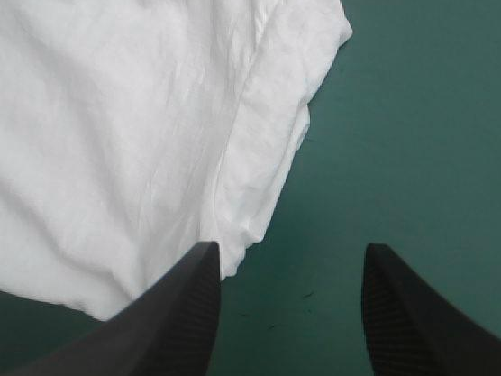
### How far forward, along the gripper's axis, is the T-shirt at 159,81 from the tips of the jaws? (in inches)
Roughly 7.6 in

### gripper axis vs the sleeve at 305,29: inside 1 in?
No

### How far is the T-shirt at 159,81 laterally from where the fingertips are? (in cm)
8.7 cm left

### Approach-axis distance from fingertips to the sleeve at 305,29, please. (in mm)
Roughly 194 mm

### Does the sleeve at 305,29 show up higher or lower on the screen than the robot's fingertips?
Higher

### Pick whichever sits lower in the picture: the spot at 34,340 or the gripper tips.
The spot at 34,340

